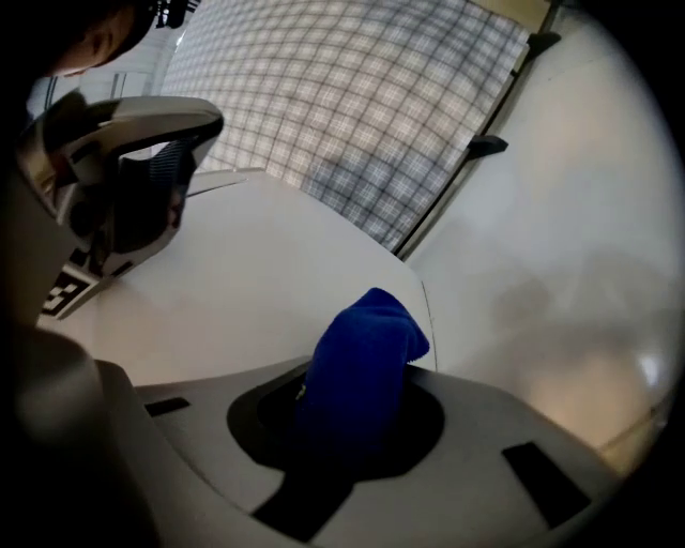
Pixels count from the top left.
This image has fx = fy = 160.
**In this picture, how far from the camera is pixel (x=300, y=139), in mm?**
418 millimeters.

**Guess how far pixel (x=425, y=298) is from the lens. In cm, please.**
32.2 centimeters.

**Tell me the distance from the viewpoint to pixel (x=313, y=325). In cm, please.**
14.3 centimeters.

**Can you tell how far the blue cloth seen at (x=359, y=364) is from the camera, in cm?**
6.7 centimeters.

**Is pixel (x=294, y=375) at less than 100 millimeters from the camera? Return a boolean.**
True

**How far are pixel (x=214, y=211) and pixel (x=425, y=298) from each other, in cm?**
39.3 centimeters.

